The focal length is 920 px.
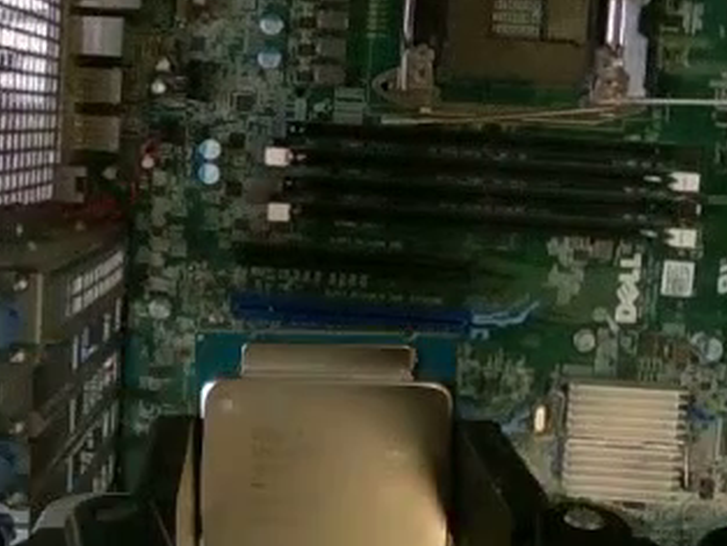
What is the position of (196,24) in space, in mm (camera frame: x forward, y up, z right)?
(344, 96, -65)

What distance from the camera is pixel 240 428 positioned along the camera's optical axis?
0.449 ft

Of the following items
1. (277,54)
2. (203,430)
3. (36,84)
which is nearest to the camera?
(203,430)

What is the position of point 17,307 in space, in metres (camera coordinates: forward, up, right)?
(0.244, -0.010, -0.095)

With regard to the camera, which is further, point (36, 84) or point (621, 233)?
point (621, 233)

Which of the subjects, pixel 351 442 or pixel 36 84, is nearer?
pixel 351 442

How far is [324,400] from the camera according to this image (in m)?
0.137

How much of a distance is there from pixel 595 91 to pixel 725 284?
3.52 inches

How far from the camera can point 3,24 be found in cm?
23.2

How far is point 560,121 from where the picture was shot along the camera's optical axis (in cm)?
35.5

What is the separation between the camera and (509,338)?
368 millimetres

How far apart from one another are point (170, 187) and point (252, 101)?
0.153ft

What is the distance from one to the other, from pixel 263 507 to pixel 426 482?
2.4cm

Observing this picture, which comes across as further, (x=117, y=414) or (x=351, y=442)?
(x=117, y=414)

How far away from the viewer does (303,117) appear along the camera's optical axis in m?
0.351

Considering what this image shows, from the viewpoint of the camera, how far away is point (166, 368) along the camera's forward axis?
0.366 meters

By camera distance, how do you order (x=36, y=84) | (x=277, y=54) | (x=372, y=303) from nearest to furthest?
(x=36, y=84) < (x=277, y=54) < (x=372, y=303)

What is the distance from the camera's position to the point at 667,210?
1.163ft

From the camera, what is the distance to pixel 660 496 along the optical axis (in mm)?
376

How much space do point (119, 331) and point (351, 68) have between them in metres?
0.137

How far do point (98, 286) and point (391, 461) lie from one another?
20.0 cm

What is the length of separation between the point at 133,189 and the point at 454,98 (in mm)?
128

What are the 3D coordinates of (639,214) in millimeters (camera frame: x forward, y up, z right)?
(357, 23, 103)
